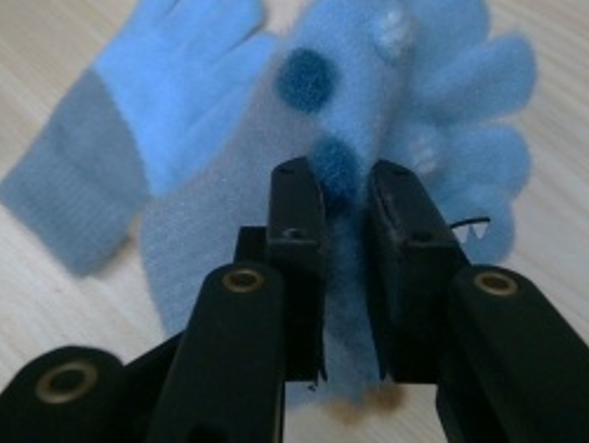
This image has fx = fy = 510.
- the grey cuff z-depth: 0.204 m
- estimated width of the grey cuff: 0.052 m
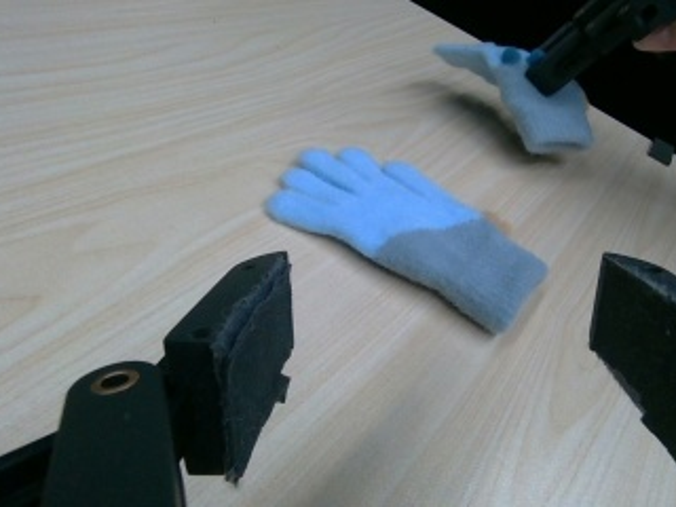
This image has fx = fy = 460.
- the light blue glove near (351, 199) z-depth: 0.223 m
